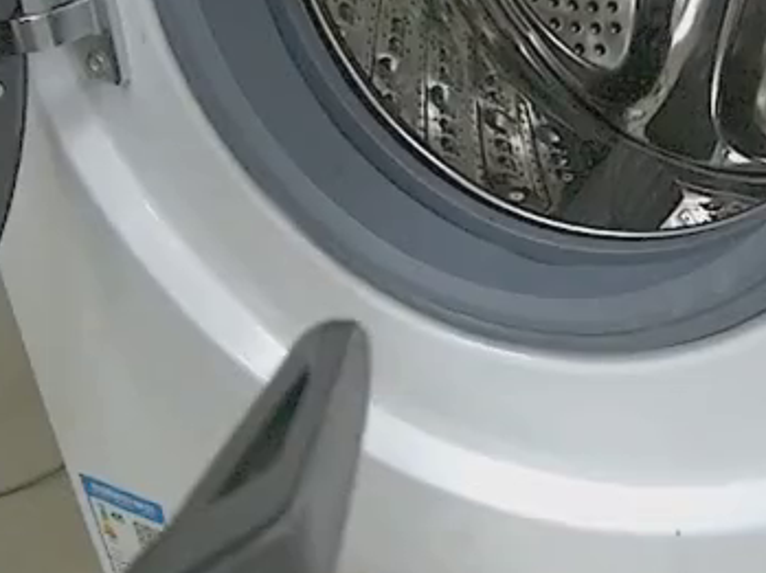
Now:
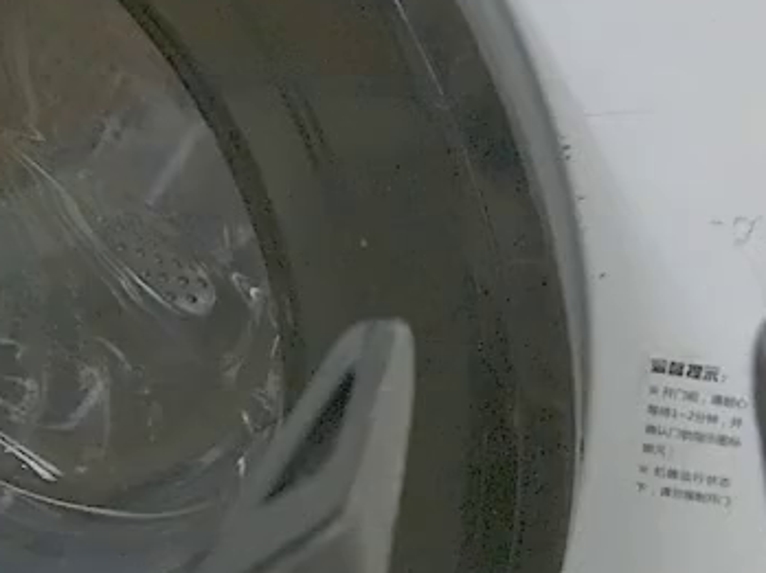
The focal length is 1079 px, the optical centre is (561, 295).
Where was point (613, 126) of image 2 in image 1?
out of view
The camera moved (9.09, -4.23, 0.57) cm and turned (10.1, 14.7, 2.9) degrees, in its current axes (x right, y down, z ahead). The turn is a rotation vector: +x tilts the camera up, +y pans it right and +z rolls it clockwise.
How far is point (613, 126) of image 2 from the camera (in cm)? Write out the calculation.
In image 1: out of view, so can't triangulate
Estimated depth ≈ 29.5 cm
